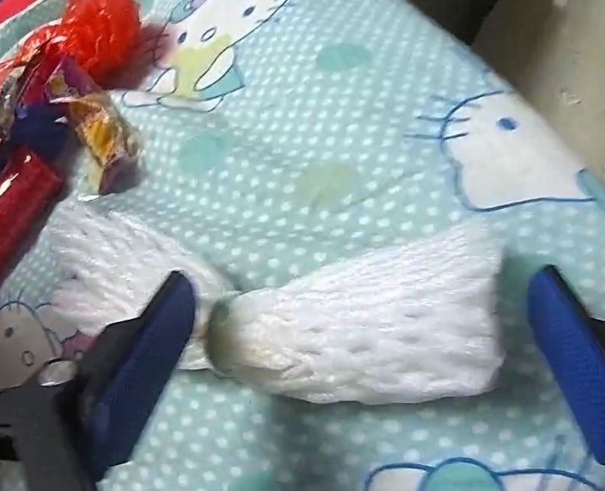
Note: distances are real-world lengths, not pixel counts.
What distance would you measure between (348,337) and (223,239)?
69 mm

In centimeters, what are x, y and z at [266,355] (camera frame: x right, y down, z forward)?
(-0.9, 2.7, 11.6)

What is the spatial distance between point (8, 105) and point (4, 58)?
0.513 feet

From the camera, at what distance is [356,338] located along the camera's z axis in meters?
0.107

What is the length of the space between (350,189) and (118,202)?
103 millimetres

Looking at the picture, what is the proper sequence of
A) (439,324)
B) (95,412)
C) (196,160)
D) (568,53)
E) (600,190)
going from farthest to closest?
(568,53) > (196,160) > (600,190) > (439,324) > (95,412)

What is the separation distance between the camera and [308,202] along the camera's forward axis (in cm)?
15.8

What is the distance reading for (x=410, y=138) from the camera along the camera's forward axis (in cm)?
15.7

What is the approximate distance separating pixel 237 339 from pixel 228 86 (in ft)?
0.443

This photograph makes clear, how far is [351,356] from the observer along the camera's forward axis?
106 millimetres

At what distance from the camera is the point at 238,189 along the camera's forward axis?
0.170 meters

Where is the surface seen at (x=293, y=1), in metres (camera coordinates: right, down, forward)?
(-0.007, -0.122, 0.216)

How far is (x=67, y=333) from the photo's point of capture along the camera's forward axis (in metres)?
0.170

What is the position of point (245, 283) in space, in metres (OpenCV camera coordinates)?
(-0.018, 0.012, 0.152)

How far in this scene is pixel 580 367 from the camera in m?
0.080

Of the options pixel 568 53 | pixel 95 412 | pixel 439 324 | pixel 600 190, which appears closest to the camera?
pixel 95 412

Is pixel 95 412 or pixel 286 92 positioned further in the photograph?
pixel 286 92

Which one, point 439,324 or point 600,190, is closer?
point 439,324

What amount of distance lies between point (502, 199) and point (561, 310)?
0.055 metres

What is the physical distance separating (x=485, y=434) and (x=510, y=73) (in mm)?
924

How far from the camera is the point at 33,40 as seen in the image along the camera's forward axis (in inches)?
9.43

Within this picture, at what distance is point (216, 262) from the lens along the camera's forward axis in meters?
0.157

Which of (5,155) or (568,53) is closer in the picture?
(5,155)
